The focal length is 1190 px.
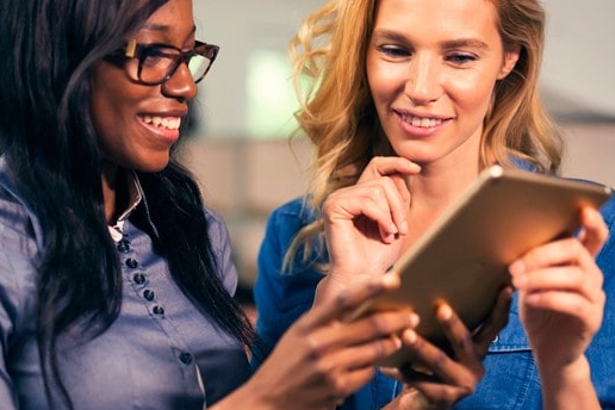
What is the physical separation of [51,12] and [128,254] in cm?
28

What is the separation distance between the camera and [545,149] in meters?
1.68

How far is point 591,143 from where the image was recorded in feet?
12.6

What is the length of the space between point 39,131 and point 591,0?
3109mm

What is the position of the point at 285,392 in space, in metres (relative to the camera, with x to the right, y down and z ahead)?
(-0.02, 0.15, 0.96)

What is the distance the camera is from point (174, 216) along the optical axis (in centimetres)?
135

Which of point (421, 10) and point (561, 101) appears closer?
point (421, 10)

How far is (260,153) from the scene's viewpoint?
6.38 metres

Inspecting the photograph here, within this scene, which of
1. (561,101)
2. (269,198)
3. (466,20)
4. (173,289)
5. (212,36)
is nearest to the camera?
(173,289)

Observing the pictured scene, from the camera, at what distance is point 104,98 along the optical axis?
46.0 inches

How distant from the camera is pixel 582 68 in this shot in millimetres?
3942

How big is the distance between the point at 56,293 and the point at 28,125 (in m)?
0.17

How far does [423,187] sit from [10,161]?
24.3 inches

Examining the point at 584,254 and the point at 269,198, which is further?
the point at 269,198

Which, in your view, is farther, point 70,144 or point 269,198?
point 269,198

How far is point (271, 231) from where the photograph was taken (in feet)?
5.42

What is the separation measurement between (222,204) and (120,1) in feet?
17.8

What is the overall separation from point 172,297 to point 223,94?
6.56 m

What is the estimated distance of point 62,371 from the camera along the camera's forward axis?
1089mm

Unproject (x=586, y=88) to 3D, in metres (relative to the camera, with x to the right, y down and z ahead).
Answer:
(0.89, -0.37, 3.94)

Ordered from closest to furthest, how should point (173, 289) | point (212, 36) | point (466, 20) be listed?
point (173, 289)
point (466, 20)
point (212, 36)

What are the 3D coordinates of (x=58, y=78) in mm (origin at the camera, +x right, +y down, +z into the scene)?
(-239, -122, 1135)

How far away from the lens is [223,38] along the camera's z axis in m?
7.66
